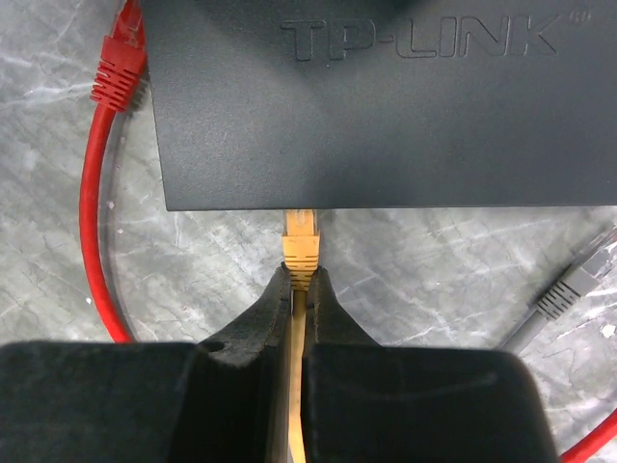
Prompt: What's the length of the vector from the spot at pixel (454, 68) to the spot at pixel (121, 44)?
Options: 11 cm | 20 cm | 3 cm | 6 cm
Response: 11 cm

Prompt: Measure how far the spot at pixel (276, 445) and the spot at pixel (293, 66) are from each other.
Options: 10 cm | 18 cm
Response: 10 cm

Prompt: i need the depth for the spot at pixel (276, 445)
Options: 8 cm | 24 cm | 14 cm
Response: 8 cm

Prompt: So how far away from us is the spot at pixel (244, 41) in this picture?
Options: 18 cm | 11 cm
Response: 11 cm

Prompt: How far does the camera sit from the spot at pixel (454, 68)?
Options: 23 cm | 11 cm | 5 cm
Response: 11 cm

